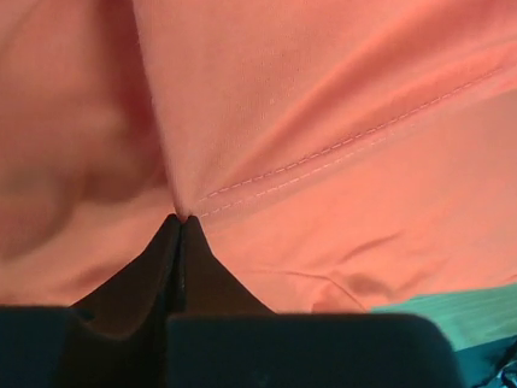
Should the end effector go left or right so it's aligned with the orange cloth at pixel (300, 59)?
That's right.

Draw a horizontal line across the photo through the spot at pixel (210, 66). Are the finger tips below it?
Yes.

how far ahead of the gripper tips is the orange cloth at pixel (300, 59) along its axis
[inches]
I'd say 1.6 in.

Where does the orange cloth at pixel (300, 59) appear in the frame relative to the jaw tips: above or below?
The orange cloth at pixel (300, 59) appears above the jaw tips in the frame.

